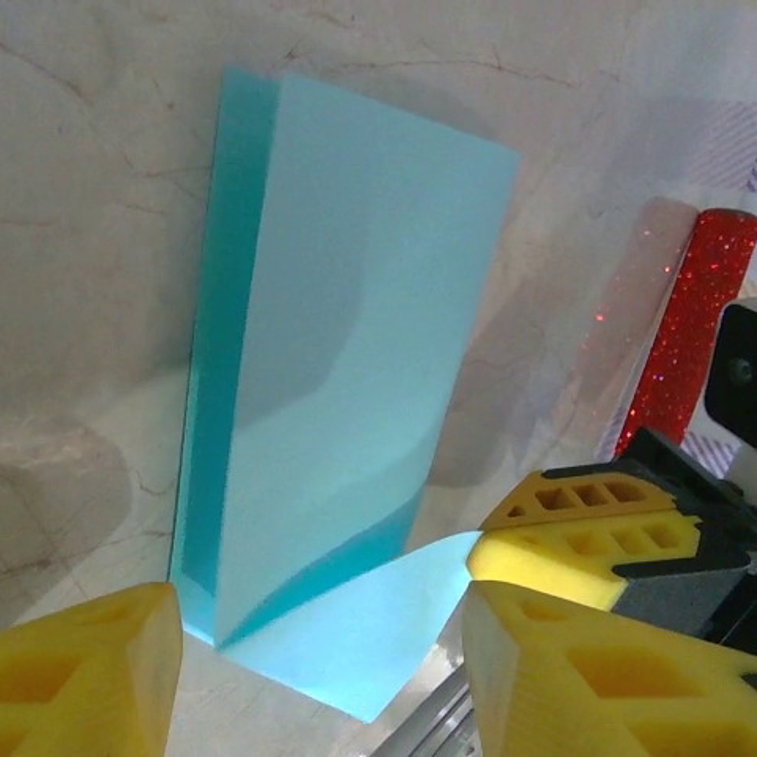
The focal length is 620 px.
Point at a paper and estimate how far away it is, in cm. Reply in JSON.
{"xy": [358, 212], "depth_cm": 11.6}
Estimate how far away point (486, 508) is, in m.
0.271
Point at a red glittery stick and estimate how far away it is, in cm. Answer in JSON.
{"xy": [723, 240], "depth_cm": 42.0}
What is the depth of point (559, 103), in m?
0.188
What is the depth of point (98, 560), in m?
0.104
